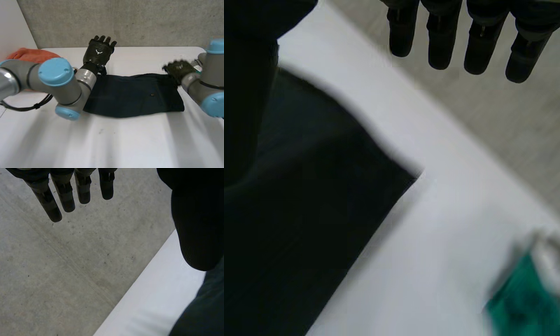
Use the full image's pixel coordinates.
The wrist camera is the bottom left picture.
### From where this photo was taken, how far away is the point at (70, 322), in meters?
about 0.50 meters

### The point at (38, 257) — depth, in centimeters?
about 52 centimeters

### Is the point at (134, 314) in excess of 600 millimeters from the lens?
no

